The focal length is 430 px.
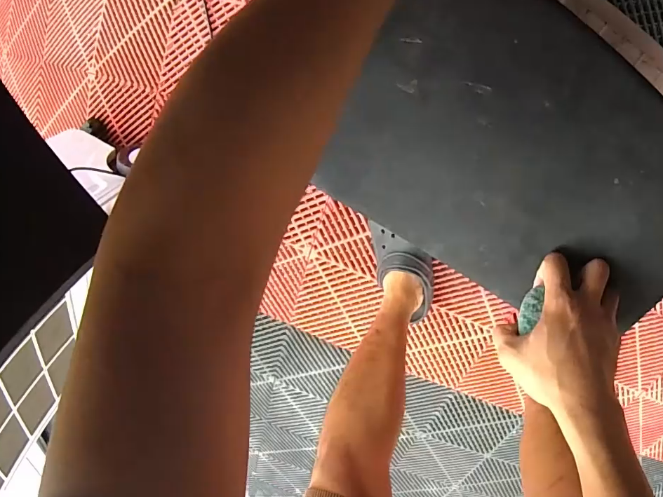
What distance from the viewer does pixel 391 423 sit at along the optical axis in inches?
20.12

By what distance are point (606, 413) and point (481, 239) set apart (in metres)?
0.166

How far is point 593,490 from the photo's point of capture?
22.0 cm

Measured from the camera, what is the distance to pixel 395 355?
0.591 meters

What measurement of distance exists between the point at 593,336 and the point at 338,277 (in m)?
0.604

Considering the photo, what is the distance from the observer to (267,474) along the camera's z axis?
55.32 inches

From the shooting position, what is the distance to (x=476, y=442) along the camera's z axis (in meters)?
0.997

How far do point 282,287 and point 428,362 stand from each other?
0.350m

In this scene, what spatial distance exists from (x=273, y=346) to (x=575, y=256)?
0.807m

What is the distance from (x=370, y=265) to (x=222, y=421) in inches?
26.80

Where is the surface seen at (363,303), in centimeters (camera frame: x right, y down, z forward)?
(6.4, 10.9, 86.2)

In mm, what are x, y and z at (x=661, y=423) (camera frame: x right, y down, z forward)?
(816, 433, 781)

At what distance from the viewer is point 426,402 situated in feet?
3.130

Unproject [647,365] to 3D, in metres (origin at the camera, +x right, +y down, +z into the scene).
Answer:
(0.665, 0.238, 0.713)

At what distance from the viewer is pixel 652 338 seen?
0.678 metres

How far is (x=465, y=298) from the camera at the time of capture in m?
0.799

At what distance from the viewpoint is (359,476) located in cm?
41.7
